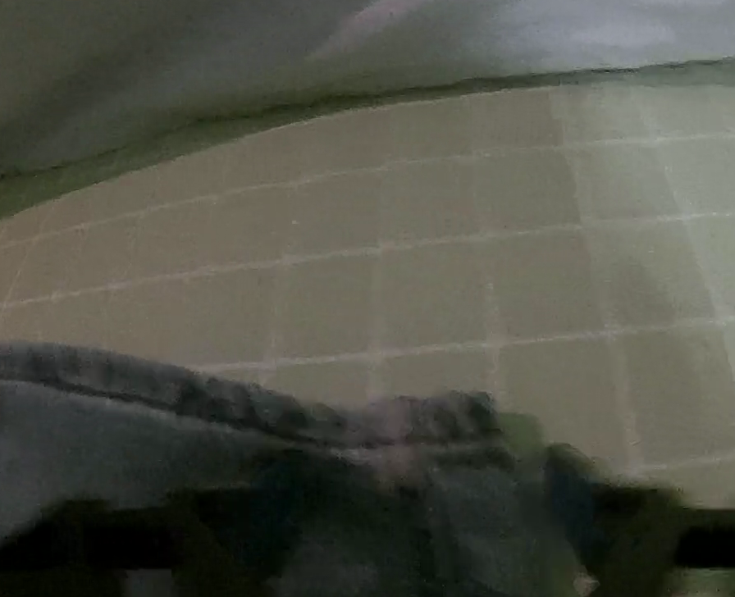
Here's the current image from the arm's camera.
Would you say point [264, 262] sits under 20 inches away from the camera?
Yes
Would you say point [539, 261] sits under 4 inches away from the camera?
No
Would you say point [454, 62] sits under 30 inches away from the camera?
Yes
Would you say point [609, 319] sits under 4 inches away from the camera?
No
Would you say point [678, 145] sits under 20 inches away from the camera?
Yes
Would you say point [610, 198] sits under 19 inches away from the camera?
Yes
